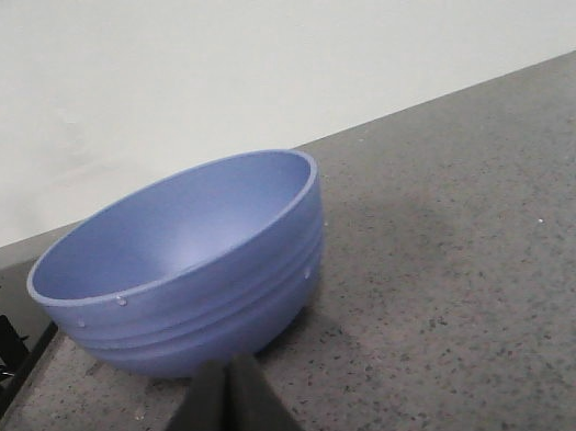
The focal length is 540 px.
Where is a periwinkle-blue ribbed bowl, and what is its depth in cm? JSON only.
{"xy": [196, 268], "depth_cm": 19.5}
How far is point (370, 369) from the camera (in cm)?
22.7
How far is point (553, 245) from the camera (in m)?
0.257
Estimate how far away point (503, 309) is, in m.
0.230
